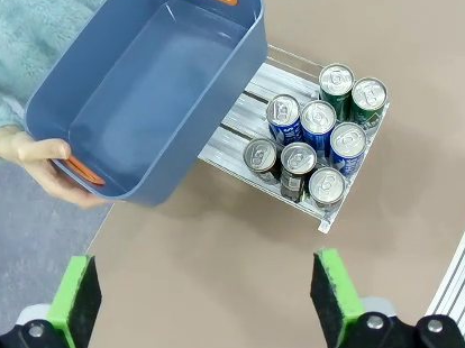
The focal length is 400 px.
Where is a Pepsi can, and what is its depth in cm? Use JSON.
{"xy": [283, 109], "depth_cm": 58.4}
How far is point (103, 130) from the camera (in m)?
0.579
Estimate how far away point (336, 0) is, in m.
0.764
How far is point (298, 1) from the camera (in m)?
0.787
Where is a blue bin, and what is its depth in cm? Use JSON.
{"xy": [138, 94], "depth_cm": 58.3}
